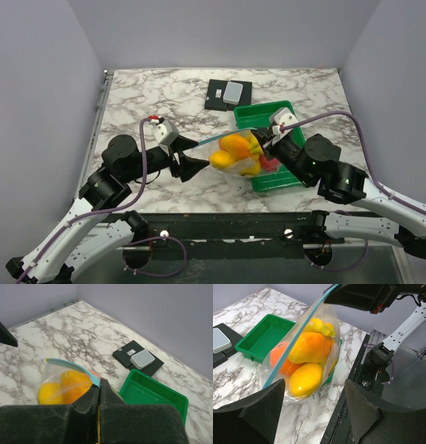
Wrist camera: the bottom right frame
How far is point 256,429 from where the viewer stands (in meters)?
0.08

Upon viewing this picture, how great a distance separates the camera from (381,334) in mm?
784

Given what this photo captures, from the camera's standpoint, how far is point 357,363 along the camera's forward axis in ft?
2.04

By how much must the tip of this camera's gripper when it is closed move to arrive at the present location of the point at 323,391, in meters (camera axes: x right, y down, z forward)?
(0.017, 0.080, 0.353)

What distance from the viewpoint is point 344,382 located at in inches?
21.50

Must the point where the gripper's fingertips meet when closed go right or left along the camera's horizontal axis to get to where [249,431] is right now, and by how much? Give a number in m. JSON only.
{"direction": "left", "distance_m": 0.034}

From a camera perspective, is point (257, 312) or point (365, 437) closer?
point (365, 437)

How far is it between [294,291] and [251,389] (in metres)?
0.68

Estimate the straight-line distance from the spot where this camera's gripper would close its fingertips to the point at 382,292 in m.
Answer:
0.17

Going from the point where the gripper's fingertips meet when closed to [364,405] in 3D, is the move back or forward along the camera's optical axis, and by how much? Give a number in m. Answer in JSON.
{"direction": "back", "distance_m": 0.066}

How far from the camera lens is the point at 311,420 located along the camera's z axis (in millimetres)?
434

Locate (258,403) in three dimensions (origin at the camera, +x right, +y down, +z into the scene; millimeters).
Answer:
(-41, 25, 84)

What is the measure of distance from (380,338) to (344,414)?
52.1 cm

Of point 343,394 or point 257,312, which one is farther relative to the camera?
point 257,312

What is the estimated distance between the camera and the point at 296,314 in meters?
0.75

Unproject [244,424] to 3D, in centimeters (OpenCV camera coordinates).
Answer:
(-4.1, 3.2, 7.0)

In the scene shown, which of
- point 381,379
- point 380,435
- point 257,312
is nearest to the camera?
point 380,435

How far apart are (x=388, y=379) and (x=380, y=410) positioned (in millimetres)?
609

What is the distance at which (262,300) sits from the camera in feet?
2.51

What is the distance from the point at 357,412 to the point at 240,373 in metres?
0.50

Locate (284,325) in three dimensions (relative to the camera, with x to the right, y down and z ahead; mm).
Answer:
(-173, -191, 626)

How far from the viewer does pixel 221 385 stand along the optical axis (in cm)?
44.1

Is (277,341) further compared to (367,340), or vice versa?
(367,340)

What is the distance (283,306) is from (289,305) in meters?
0.03

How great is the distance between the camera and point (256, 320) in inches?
25.79

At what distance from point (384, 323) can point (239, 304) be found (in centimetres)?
81.4

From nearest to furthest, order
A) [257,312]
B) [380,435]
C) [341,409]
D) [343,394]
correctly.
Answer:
[380,435], [341,409], [343,394], [257,312]
